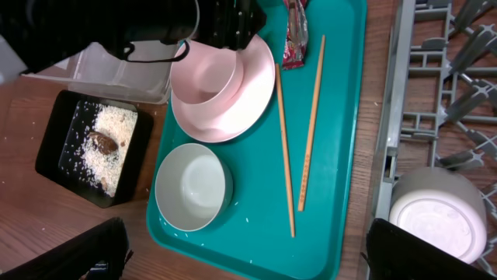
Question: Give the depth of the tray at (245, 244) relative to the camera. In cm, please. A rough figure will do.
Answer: 35cm

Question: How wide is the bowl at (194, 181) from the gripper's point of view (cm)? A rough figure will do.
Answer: 11cm

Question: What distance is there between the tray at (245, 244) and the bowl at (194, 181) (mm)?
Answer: 123mm

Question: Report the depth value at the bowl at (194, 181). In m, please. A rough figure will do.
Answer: 0.40m

